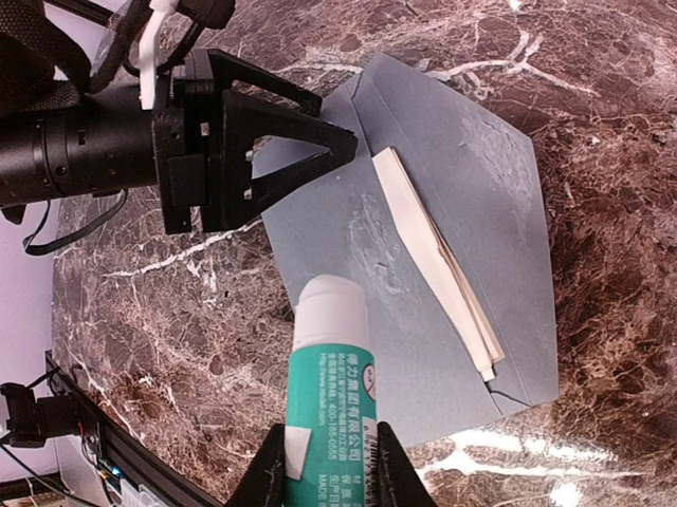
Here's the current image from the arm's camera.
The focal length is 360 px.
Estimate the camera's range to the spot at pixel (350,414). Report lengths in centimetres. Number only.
7.5
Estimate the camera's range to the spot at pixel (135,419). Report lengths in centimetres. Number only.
33.3
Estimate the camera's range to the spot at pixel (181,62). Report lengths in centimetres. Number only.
15.2
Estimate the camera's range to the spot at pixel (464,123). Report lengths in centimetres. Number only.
17.7
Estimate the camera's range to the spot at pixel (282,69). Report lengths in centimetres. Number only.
25.4
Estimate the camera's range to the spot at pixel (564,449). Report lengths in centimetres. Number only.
13.5
